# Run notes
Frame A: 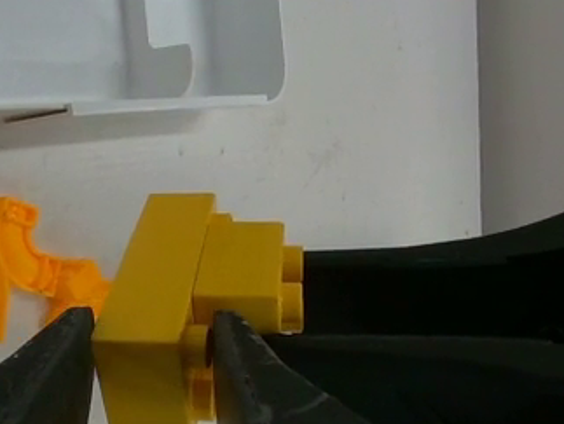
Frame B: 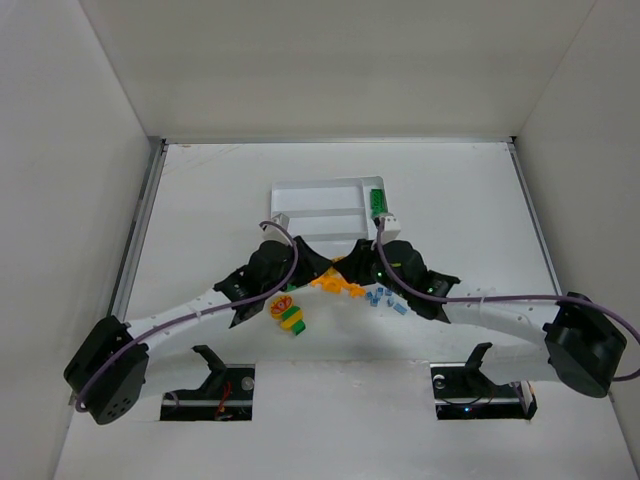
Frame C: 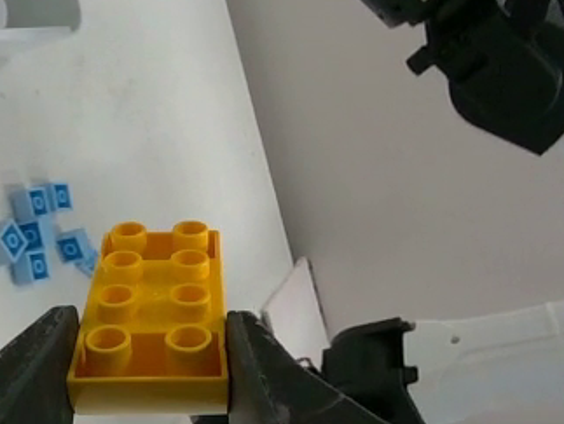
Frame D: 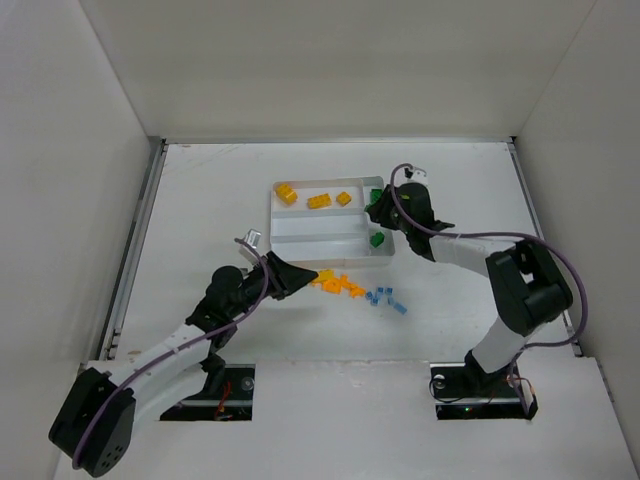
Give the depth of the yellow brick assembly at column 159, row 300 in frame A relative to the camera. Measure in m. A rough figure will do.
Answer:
0.15 m
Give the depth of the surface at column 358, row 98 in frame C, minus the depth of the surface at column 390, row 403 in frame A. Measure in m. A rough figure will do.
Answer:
0.63 m
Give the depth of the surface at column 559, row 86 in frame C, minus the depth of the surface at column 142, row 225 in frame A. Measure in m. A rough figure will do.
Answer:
0.15 m
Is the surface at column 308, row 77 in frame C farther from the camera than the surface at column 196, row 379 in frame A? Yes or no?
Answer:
yes
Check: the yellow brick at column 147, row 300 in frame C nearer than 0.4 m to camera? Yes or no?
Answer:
yes
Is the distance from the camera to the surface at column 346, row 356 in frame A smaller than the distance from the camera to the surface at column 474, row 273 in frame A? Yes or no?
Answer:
yes
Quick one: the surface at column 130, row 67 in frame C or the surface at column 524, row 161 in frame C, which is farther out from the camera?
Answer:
the surface at column 524, row 161 in frame C
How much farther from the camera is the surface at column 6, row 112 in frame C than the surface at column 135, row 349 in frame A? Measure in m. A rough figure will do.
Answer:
0.21 m
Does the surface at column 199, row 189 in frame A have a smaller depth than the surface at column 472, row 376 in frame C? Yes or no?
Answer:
yes
